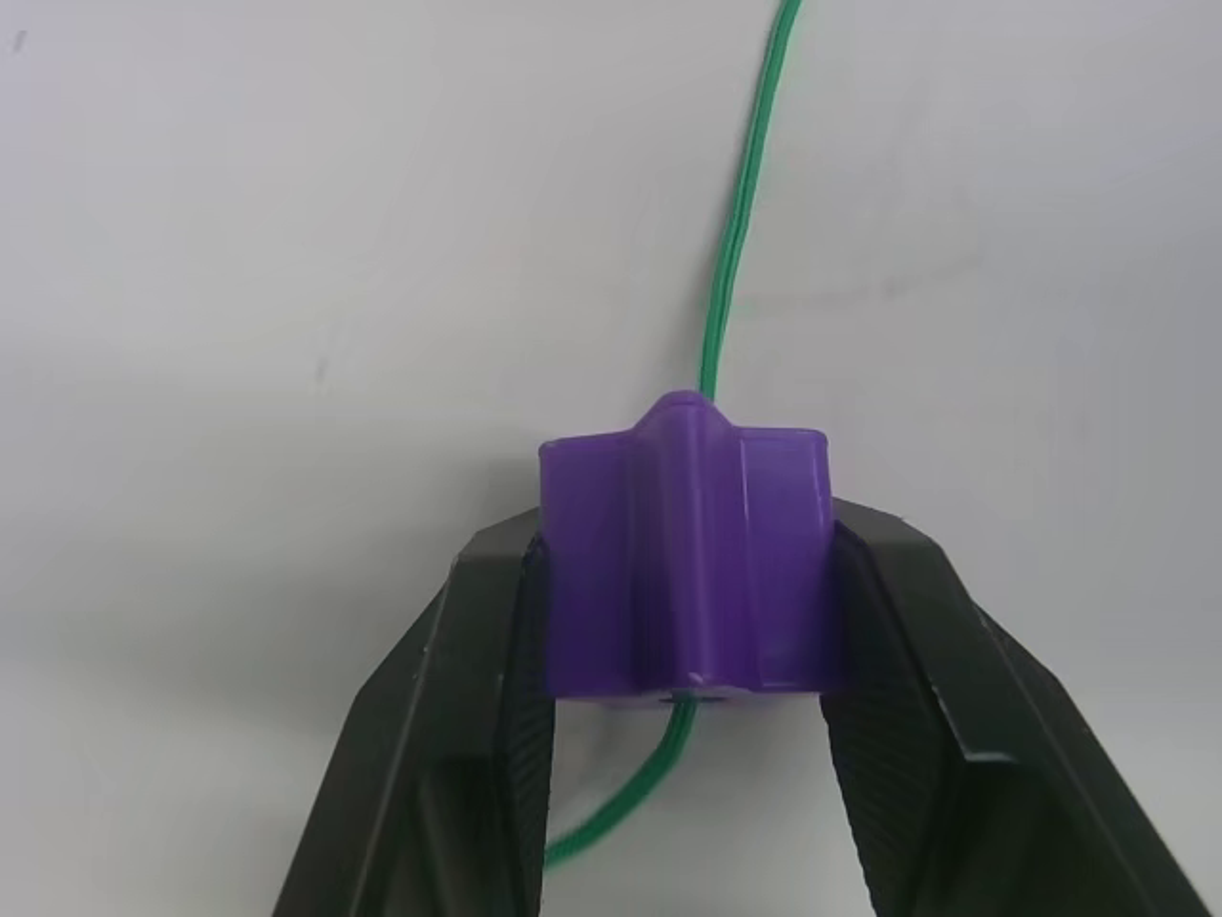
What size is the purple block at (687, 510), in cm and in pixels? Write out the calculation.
Real span ~ 3.0 cm
Opposite edges: (682, 392), (695, 693)
Span in the image = sqrt((695 - 682)**2 + (693 - 392)**2) = 301 px
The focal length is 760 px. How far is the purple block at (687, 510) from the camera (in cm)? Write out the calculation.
Distance from the camera = focal length * real span / span in the image = 760 * 3.0 / 301 = 7.6 cm
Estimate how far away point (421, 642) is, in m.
0.073
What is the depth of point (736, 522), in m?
0.079
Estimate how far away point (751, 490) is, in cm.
8.2
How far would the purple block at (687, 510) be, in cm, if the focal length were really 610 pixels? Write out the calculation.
Distance from the camera = focal length * real span / span in the image = 610 * 3.0 / 301 = 6.1 cm
